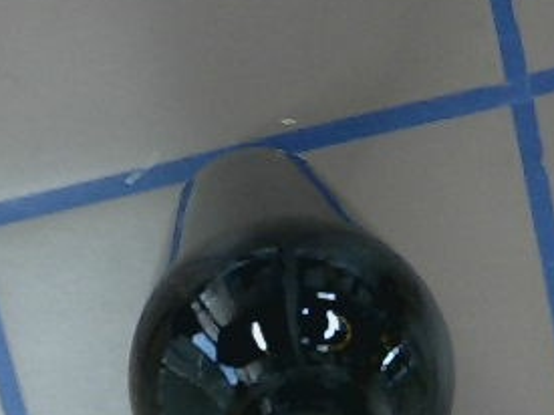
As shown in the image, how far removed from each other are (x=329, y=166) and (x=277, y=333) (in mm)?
206

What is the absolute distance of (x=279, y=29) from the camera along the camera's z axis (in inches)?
15.19

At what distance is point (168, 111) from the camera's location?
389 mm

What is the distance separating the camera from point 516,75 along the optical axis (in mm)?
390

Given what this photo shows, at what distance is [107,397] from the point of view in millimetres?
403

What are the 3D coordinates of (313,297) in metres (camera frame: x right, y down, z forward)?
(0.008, 0.019, 0.197)

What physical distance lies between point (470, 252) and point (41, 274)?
0.602 ft

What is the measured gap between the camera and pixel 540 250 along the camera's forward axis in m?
0.40

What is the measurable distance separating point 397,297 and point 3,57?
0.24 metres

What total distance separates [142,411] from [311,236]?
2.13 inches

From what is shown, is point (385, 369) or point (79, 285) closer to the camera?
point (385, 369)

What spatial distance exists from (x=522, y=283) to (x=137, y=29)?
0.20 metres

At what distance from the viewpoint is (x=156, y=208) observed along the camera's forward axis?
39.4 cm

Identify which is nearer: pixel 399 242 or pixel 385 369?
pixel 385 369

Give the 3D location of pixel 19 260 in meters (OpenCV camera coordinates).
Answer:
(-0.110, 0.023, 0.395)

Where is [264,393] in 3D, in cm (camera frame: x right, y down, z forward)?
(-0.2, 3.7, 18.3)

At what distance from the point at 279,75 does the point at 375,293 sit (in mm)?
202

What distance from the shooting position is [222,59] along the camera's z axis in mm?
387

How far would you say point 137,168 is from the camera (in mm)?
392

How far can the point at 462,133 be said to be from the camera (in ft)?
1.29
